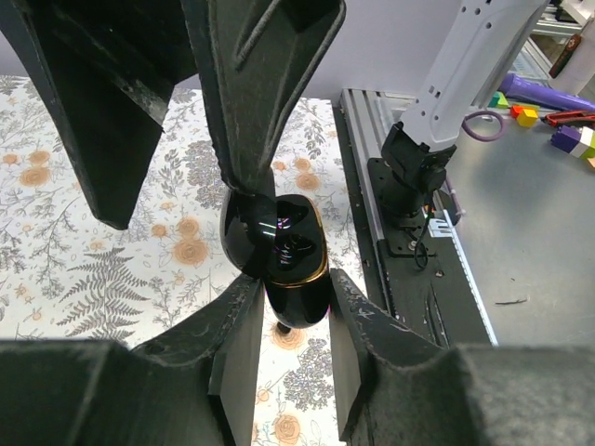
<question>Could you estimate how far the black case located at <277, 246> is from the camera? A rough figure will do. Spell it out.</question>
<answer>thirteen centimetres</answer>
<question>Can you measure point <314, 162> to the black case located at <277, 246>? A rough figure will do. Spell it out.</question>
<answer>fifty-six centimetres</answer>
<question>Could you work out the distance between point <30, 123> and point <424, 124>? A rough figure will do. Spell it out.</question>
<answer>sixty-one centimetres</answer>
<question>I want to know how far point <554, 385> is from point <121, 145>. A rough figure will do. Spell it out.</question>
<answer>sixteen centimetres</answer>
